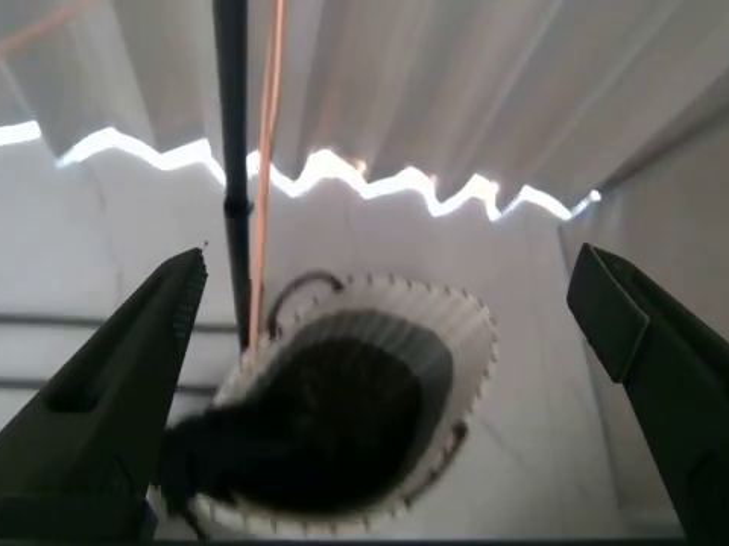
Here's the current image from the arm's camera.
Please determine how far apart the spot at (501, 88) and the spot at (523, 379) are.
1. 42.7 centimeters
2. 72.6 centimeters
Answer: 2
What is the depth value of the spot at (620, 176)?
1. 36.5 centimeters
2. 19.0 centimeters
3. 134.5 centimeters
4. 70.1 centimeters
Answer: 3
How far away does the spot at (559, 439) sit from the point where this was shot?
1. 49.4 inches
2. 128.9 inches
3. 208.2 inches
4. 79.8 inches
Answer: 1
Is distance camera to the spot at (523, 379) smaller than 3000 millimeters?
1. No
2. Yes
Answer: 2
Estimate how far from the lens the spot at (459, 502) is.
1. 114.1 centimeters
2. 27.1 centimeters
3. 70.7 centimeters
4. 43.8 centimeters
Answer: 1
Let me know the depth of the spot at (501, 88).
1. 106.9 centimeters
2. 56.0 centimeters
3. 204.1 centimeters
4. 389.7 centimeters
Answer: 1
